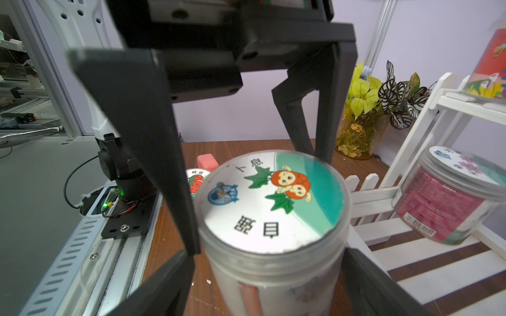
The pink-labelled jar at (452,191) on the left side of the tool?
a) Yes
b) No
b

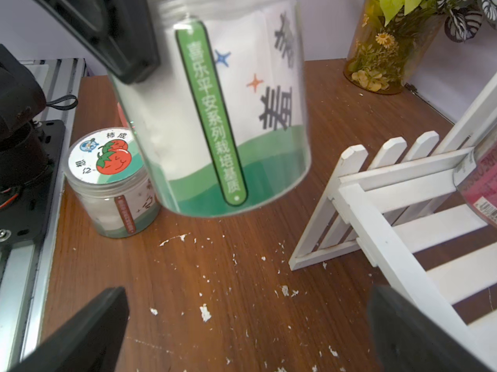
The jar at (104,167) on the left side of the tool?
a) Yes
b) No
a

